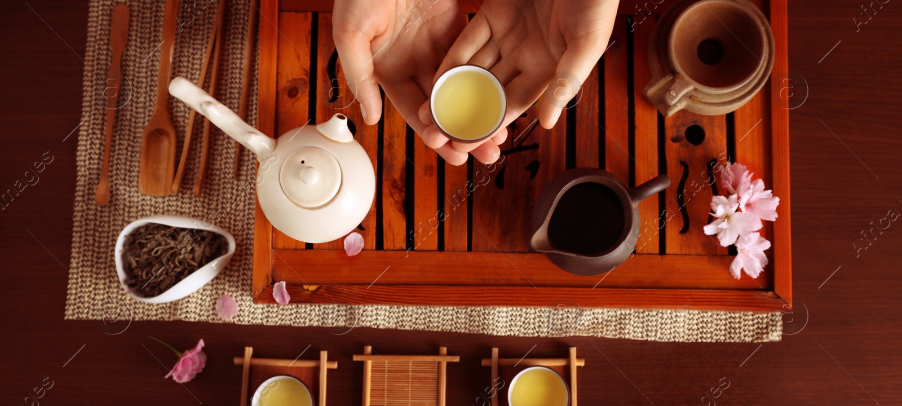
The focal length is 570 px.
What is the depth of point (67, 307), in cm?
64.1
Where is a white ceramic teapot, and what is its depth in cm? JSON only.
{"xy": [299, 171], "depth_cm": 46.1}
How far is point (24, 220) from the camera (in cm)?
65.8
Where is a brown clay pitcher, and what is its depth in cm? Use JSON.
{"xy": [589, 220], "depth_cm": 51.1}
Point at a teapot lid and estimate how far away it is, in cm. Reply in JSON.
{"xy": [310, 177], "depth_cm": 44.9}
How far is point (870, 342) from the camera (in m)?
0.64
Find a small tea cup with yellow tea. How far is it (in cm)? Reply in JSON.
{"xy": [467, 104], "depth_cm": 48.6}
